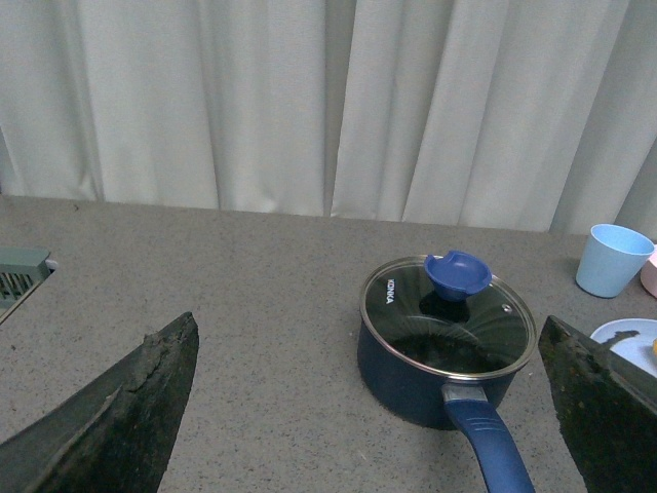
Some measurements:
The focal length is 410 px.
1. What is the distance between the grey grille seen at (21, 272) and the pot seen at (411, 385), measured point to point? Answer in cm. Just the number.
55.0
2. Which of the two, the pot seen at (411, 385) or the grey grille seen at (21, 272), is further from the camera?
grey grille
3. How far does point (37, 104) sit from point (563, 386)? Answer in cm. Just the number.
78.0
4. Report the point-to-point distance between point (529, 314) and point (631, 98). Answer in cm. Just the number.
44.5
5. Less than 40 cm between the lens and point (37, 104)? Yes or no?
No.
6. Point (237, 240) is how far from the camera? Answer in cm. Just the number.
64.2
7. distance camera point (529, 314)
Answer in cm. Just the number.
39.9
